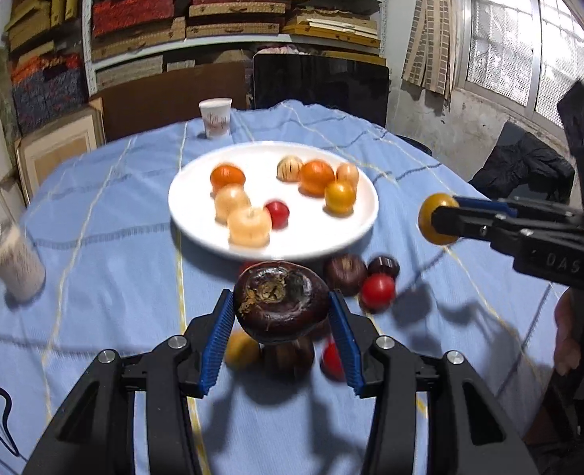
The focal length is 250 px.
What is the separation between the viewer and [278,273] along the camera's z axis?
0.384 feet

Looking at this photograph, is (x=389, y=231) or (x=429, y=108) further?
(x=429, y=108)

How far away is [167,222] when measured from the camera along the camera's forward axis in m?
0.276

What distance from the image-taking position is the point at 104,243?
0.241 m

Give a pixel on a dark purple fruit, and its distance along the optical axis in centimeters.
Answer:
(282, 300), 10.8 centimeters

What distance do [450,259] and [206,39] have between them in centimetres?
143.0

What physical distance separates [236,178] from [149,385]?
0.874ft

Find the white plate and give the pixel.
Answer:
(324, 244)

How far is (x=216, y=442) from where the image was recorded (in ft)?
0.377

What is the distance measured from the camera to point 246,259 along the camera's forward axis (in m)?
0.207

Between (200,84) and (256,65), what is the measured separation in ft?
1.052

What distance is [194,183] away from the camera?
30.2 centimetres

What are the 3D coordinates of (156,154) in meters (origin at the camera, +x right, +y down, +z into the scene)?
(-0.283, -0.176, 0.436)

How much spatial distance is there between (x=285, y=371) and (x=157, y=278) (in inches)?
6.05

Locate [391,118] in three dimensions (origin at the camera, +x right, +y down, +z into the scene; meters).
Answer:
(0.780, -0.920, 1.633)

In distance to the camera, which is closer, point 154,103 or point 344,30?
point 154,103

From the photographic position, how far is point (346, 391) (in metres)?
0.150

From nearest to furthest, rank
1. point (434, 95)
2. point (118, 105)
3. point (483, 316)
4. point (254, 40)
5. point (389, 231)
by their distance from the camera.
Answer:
point (483, 316)
point (389, 231)
point (118, 105)
point (254, 40)
point (434, 95)

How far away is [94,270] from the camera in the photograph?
0.209m
